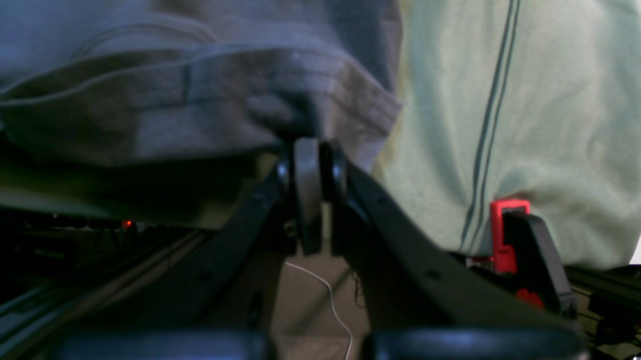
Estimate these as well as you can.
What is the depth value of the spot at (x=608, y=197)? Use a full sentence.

The depth of the spot at (x=608, y=197) is 0.225 m.

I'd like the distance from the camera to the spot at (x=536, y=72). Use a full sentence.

The range from the camera to the spot at (x=536, y=72) is 0.218 m.

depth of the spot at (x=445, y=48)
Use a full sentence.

As far as I can tell, the spot at (x=445, y=48) is 0.205 m from the camera.

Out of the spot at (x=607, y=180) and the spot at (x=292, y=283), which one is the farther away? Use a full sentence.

Of the spot at (x=607, y=180) and the spot at (x=292, y=283), the more distant from the viewpoint is the spot at (x=292, y=283).

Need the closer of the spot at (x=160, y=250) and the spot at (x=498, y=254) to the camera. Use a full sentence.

Between the spot at (x=498, y=254) and the spot at (x=160, y=250), the nearer to the camera turns out to be the spot at (x=498, y=254).

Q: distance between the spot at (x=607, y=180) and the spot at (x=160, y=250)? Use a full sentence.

The actual distance between the spot at (x=607, y=180) and the spot at (x=160, y=250) is close to 0.539 m.

